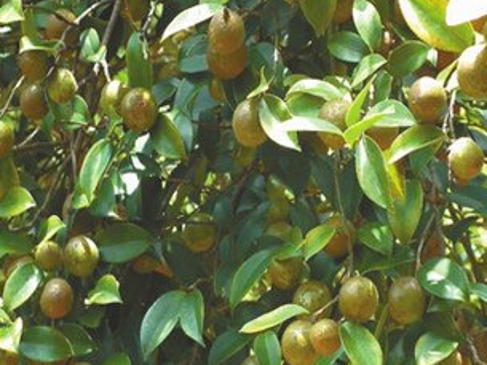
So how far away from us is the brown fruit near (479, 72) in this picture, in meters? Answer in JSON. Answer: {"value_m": 1.136}
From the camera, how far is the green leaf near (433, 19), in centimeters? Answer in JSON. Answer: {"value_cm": 118.1}
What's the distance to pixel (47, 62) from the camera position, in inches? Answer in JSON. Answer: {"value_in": 54.0}
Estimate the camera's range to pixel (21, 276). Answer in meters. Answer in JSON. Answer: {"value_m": 1.304}
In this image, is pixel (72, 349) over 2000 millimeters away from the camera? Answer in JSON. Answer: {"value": false}
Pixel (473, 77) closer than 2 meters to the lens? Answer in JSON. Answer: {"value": true}
